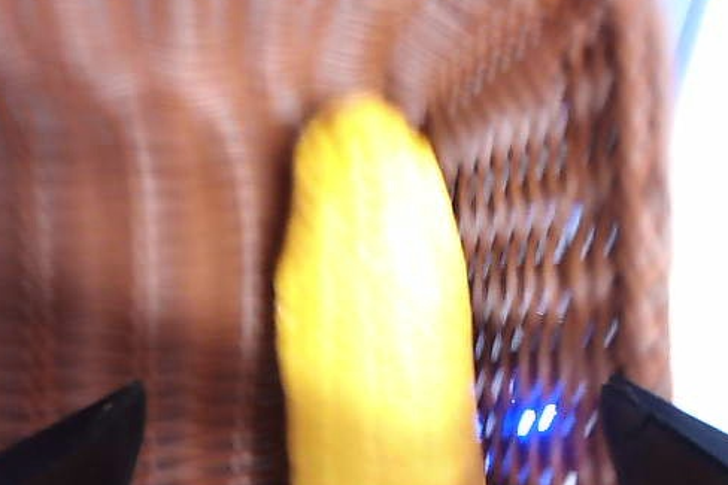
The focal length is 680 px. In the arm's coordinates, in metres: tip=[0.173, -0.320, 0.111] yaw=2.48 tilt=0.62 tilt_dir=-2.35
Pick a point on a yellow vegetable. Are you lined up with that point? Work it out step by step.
Yellow vegetable: at (379, 399)
Where the gripper would land, going straight down: (358, 415)
Error right in the image ~ 0.006 m
Error up in the image ~ 0.004 m
Image right, in the arm's axes = (cos(yaw), sin(yaw)) = (cos(2.48), sin(2.48)) = (-0.789, 0.614)
Image up, in the arm's axes = (-sin(yaw), cos(yaw)) = (-0.614, -0.789)
Move = error right * image right + error up * image up = 0.006 * (-0.789, 0.614) + 0.004 * (-0.614, -0.789) = (-0.007, 0.001) m
Goal = tip + move = (0.173, -0.320) + (-0.007, 0.001) = (0.166, -0.319) m
Length of the move = sqrt((-0.007)**2 + 0.001**2) = 0.007 m
Lined up (within 0.02 m)? 0.007 < 0.02, so yes
